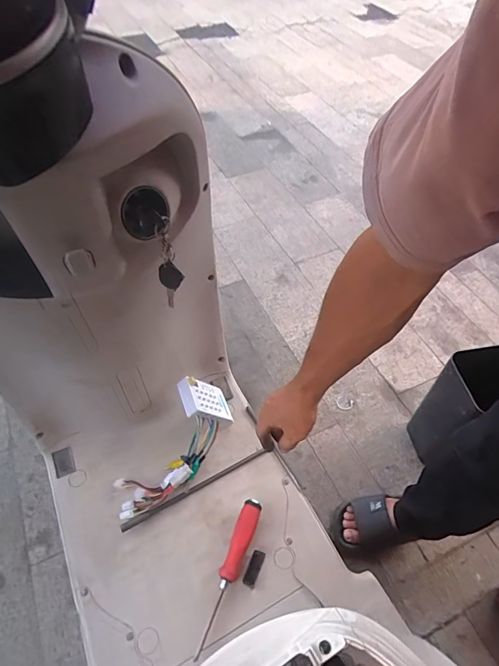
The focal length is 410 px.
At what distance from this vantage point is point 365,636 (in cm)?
35.1

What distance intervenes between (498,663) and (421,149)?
0.994 metres

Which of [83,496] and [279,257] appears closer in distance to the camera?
[83,496]

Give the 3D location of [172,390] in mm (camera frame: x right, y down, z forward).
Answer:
(-140, 105, 748)

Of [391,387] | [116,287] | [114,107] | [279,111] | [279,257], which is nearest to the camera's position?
[114,107]

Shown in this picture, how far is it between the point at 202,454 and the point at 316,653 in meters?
0.386

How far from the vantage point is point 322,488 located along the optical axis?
100.1cm

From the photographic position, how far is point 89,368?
62.6 centimetres

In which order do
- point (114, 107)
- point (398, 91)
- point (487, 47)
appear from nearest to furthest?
point (487, 47) < point (114, 107) < point (398, 91)

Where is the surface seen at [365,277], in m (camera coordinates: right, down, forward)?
(0.108, -0.051, 0.386)

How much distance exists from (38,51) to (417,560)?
1.075 meters

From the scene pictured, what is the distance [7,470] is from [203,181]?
88.5 centimetres

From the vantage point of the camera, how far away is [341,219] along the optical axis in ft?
5.211

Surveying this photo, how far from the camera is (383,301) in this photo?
0.391 metres

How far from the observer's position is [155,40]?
2273mm

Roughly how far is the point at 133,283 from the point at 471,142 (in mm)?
423

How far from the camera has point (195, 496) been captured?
2.191 feet

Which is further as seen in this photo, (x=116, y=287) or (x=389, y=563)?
(x=389, y=563)

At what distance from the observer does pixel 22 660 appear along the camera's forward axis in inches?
31.16

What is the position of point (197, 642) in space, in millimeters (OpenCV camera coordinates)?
(-71, 417, 556)

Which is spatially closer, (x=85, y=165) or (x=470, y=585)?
(x=85, y=165)

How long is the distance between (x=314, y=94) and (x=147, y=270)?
2.038 meters

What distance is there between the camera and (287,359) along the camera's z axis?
121.9 centimetres
